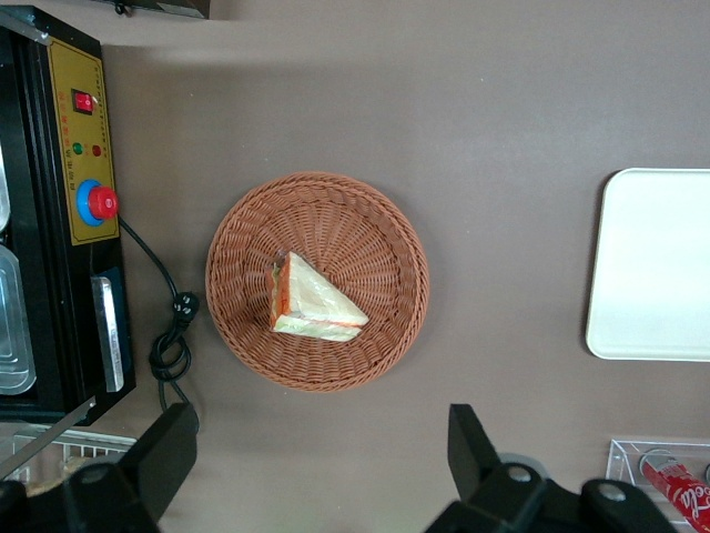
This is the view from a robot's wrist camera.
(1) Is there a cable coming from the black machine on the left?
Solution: Yes, a cable runs out from the side of the machine.
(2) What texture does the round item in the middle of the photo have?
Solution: It has a woven, wicker-like texture.
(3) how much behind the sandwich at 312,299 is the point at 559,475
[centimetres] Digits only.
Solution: 13.6
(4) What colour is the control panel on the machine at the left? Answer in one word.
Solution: Yellow
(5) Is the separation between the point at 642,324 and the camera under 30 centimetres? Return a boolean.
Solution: False
